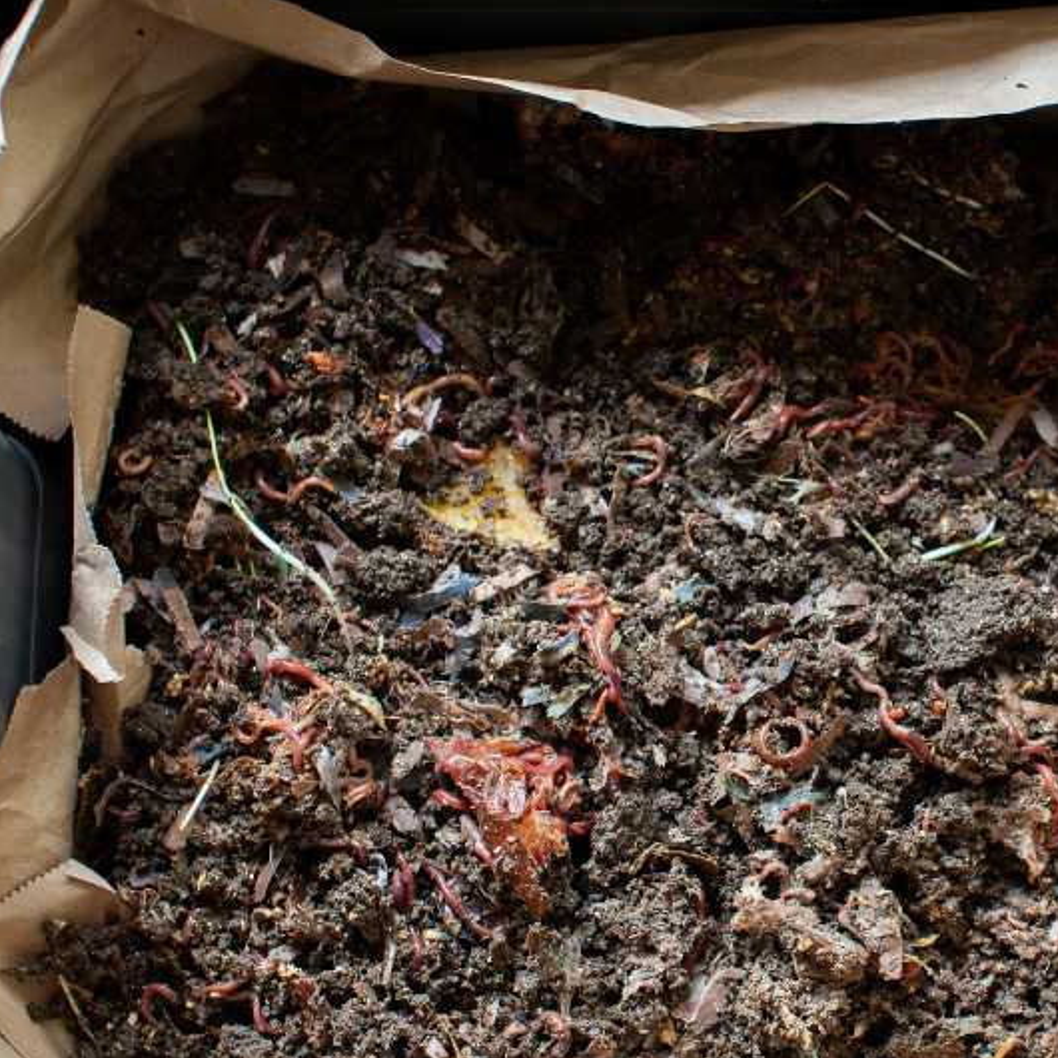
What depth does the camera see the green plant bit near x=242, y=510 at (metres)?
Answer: approx. 0.735 m
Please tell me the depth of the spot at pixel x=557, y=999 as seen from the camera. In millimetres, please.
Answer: approx. 708 mm
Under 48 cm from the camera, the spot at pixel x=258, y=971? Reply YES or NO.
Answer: NO
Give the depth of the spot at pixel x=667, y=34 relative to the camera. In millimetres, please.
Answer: approx. 740 mm
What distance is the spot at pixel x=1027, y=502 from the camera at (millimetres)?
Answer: approx. 756 mm
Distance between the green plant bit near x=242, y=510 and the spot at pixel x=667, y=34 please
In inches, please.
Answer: approx. 7.7 in
